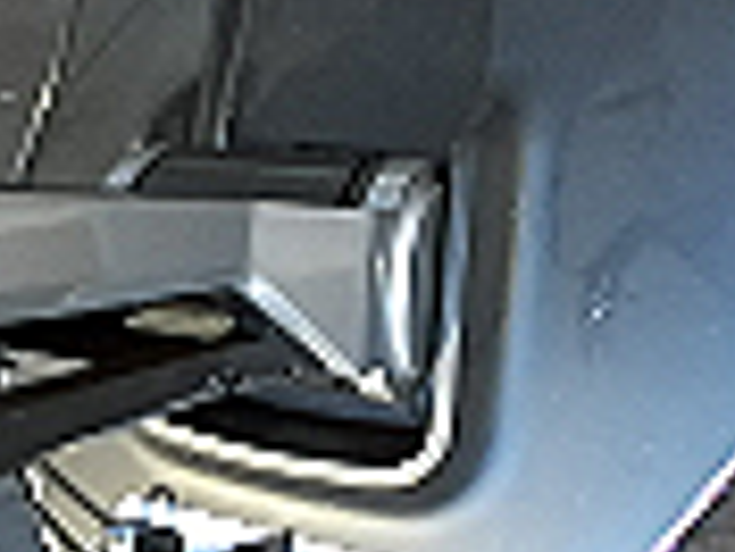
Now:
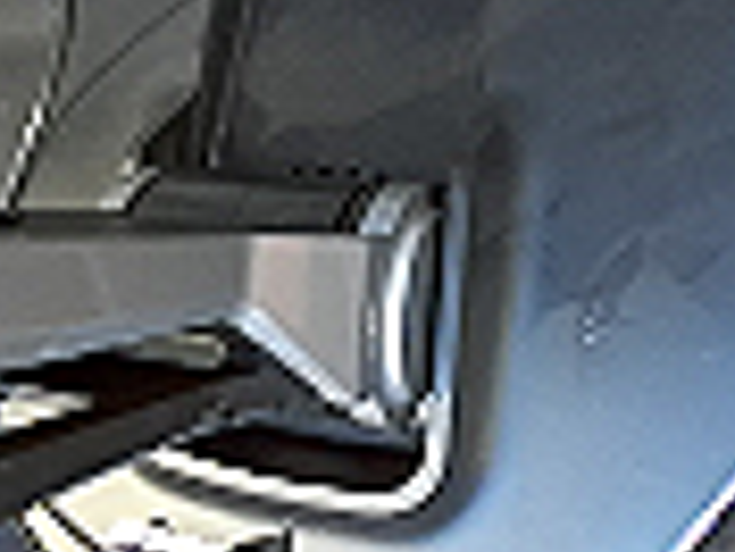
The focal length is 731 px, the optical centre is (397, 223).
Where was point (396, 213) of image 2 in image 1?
[399, 188]
